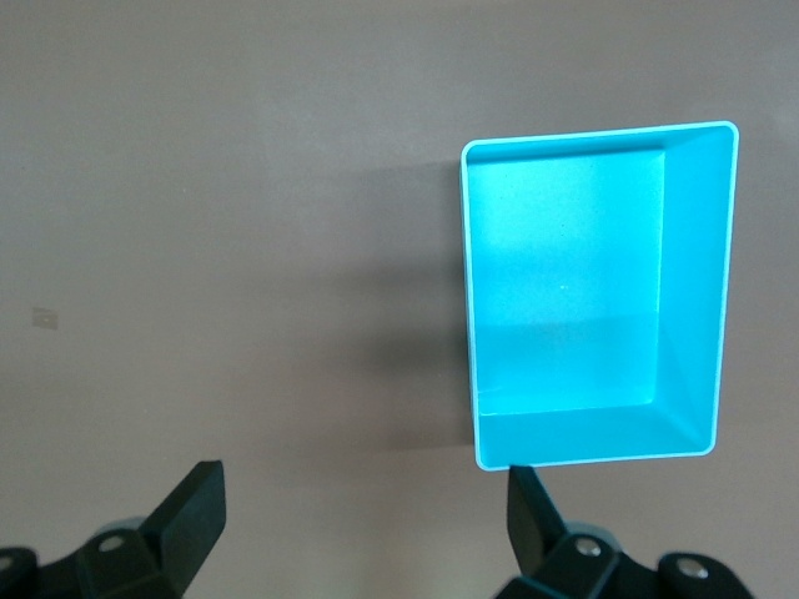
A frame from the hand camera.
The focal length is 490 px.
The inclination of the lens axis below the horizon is 78°.
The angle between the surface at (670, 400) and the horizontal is 87°.
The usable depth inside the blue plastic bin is 9.8 cm.
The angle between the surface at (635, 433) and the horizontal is 88°.
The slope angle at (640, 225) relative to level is 0°.
